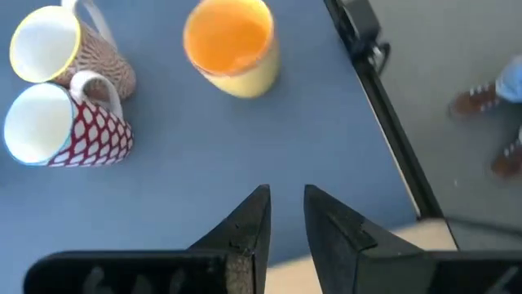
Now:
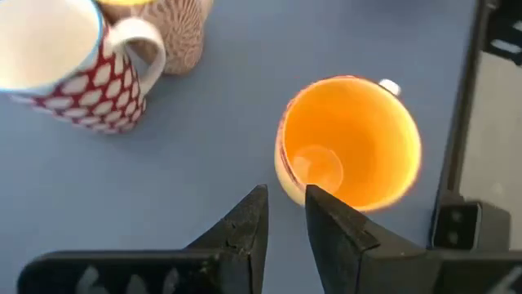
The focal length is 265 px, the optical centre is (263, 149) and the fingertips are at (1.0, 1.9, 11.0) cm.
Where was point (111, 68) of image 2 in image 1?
[83, 121]
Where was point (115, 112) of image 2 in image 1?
[104, 147]
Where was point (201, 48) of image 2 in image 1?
[129, 65]
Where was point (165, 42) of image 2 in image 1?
[104, 75]
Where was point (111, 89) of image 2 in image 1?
[91, 134]
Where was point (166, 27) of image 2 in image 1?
[96, 66]
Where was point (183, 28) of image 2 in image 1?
[106, 60]
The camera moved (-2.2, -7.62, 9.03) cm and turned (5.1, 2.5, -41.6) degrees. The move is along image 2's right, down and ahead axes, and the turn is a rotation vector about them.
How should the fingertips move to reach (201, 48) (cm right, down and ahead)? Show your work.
Same point in image 1: (129, 65)
Lens distortion: small
Corrected for the turn = (129, 65) rotated by (-5.1, -2.5, 41.6) degrees = (201, 18)
Disparity in y = 18 − 48 = -30 px
Pixels from centre = 18 − 149 = -131 px
Depth = (focal length × move down − pixels from centre × move ahead) / disparity = (265 × (-7.62) − (-131) × 9.03) / (-30) = (-2019.3 − (-1182.93)) / (-30) = -836.37 / (-30) = 27.9 cm
Right of the camera = (x − centre x) × depth / focal length = (201 − 263) × 27.9 / 265 = -6.5 cm
Down from the camera = (y − centre y) × depth / focal length = (48 − 149) × 27.9 / 265 = -10.6 cm
From the fingertips = (right, down, depth) − fingertips = (-6.5, -10.6, 27.9) − (1.0, 1.9, 11.0) = (-7.5, -12.5, 16.9) cm
Is that point where the fingertips would close? no
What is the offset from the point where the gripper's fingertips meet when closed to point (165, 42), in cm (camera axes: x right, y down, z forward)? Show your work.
Same point in image 1: (104, 75)
Lens distortion: small
Corrected for the turn = (104, 75) rotated by (-5.1, -2.5, 41.6) degrees = (176, 8)
Disparity in y = 8 − 42 = -34 px
Pixels from centre = 8 − 149 = -141 px
Depth = (focal length × move down − pixels from centre × move ahead) / disparity = (265 × (-7.62) − (-141) × 9.03) / (-34) = (-2019.3 − (-1273.23)) / (-34) = -746.07 / (-34) = 21.9 cm
Right of the camera = (x − centre x) × depth / focal length = (165 − 263) × 21.9 / 265 = -8.1 cm
Down from the camera = (y − centre y) × depth / focal length = (42 − 149) × 21.9 / 265 = -8.8 cm
From the fingertips = (right, down, depth) − fingertips = (-8.1, -8.8, 21.9) − (1.0, 1.9, 11.0) = (-9.1, -10.7, 10.9) cm
Is that point where the fingertips would close? no
